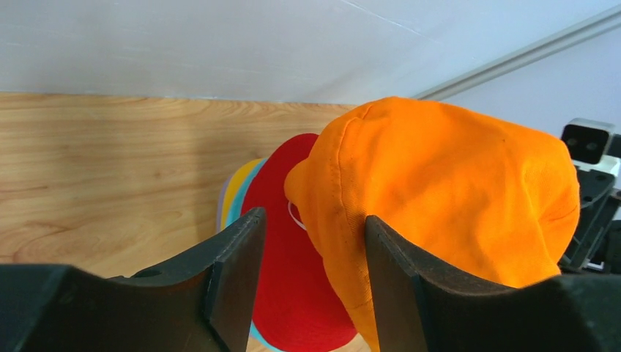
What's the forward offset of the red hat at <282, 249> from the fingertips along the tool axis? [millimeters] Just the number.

49

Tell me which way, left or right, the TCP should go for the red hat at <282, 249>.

left

